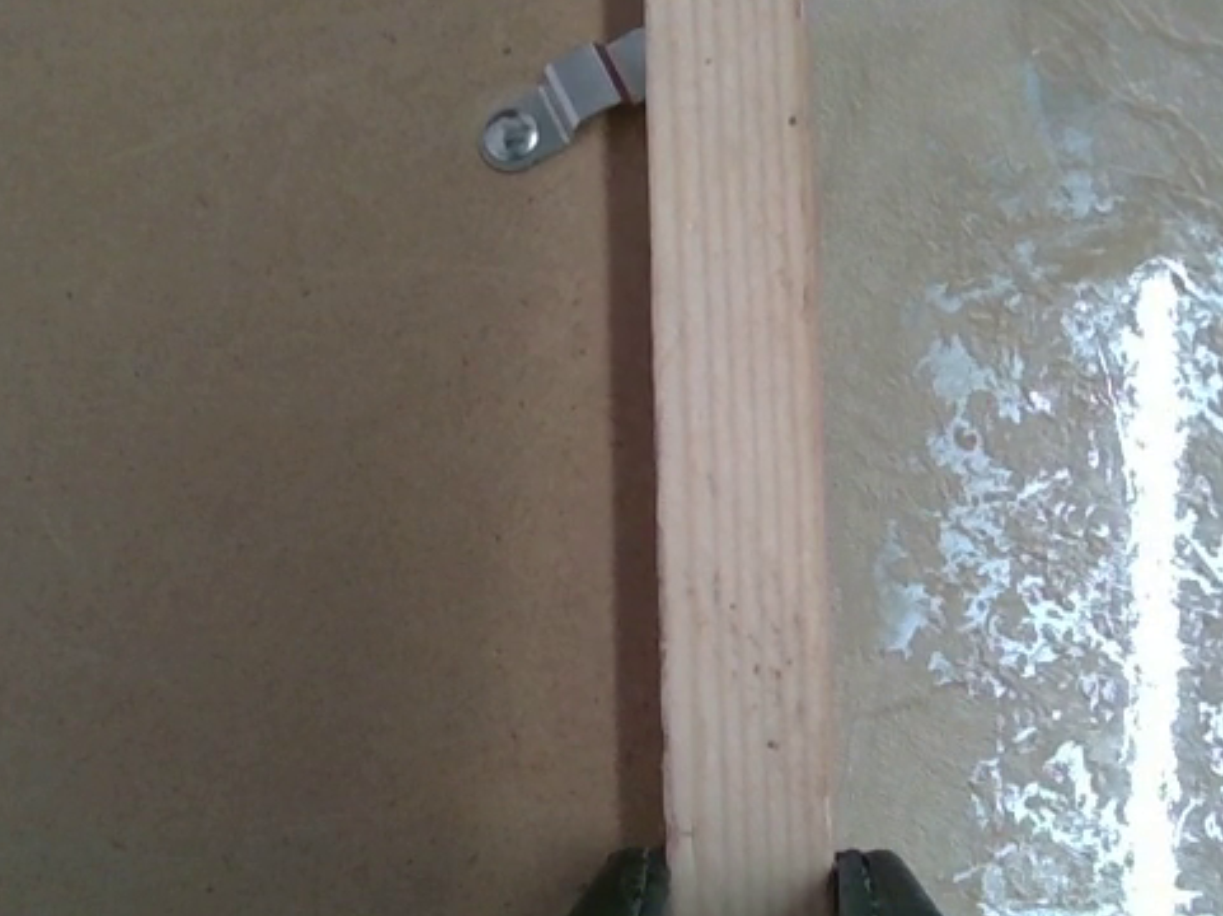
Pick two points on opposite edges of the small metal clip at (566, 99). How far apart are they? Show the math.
Physical size ≈ 1.0 cm
Opposite edges: (547, 66), (582, 126)
Size in pixels = √((582 − 547)² + (126 − 66)²) = 69 px
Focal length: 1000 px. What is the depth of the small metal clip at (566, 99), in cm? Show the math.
Depth = focal length × physical size ÷ size in pixels = 1000 × 1.0 ÷ 69 = 14.5 cm
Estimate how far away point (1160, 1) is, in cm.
16.3
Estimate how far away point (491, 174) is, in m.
0.148
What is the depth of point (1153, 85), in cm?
16.1
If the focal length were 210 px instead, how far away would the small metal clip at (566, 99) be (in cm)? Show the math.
Depth = focal length × physical size ÷ size in pixels = 210 × 1.0 ÷ 69 = 3.0 cm
